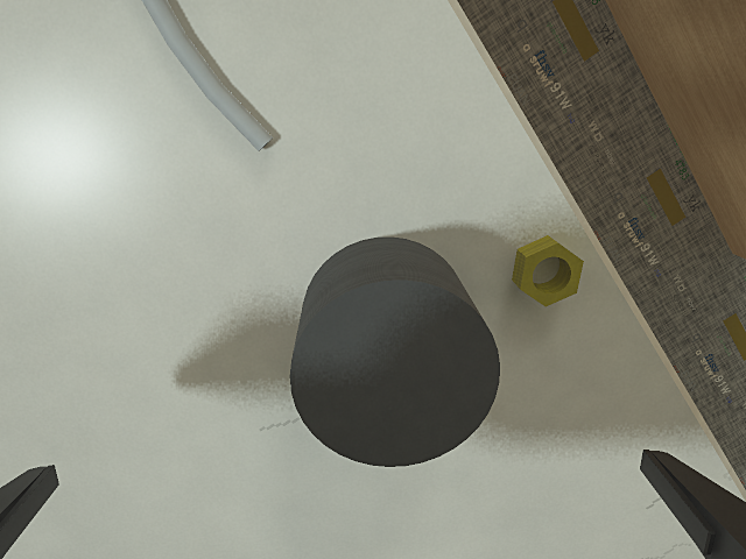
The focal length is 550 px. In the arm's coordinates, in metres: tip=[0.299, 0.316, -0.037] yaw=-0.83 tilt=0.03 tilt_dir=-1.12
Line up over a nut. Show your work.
Nut: at (556, 284)
Spot straight below the gripper: (351, 456)
Offset right in the picture ≈ 0.047 m
Offset up in the picture ≈ 0.023 m
Picture right, in the arm's axes = (cos(yaw), sin(yaw)) = (cos(-0.83), sin(-0.83)) = (0.675, -0.738)
Picture up, in the arm's axes = (-sin(yaw), cos(yaw)) = (0.738, 0.675)
Move = offset right · picture right + offset up · picture up = 0.047 · (0.675, -0.738) + 0.023 · (0.738, 0.675) = (0.049, -0.019) m
New position = tip + move = (0.299, 0.316) + (0.049, -0.019) = (0.348, 0.297) m
Distance to move = √(0.049² + (-0.019)²) = 0.053 m
Lined up before moving (within 0.02 m)? 0.053 ≥ 0.02, so no
